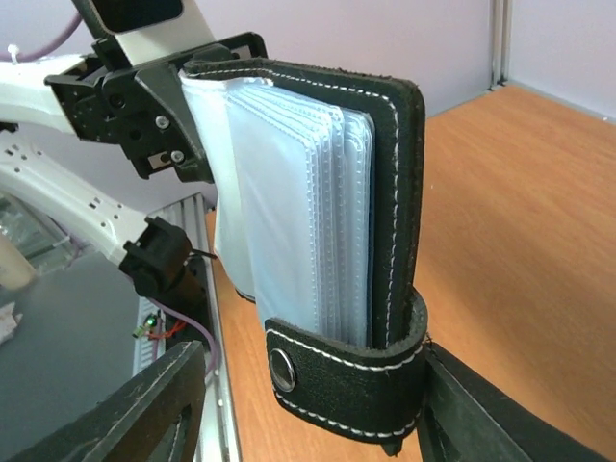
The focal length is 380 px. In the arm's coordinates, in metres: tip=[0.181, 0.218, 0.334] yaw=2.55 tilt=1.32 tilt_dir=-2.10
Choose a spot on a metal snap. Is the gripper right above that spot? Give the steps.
Metal snap: at (281, 366)
Going straight down, the gripper lands at: (307, 362)
Offset right in the picture ≈ -0.004 m
Offset up in the picture ≈ -0.005 m
Picture right, in the arm's axes = (cos(yaw), sin(yaw)) = (cos(2.55), sin(2.55)) = (-0.830, 0.558)
Picture up, in the arm's axes = (-sin(yaw), cos(yaw)) = (-0.558, -0.830)
Move = offset right × picture right + offset up × picture up = -0.004 × (-0.830, 0.558) + (-0.005) × (-0.558, -0.830) = (0.006, 0.002) m
New position = tip + move = (0.181, 0.218) + (0.006, 0.002) = (0.187, 0.220) m
Distance to move = √(0.006² + 0.002²) = 0.006 m
Lined up (within 0.02 m)? 0.006 < 0.02, so yes
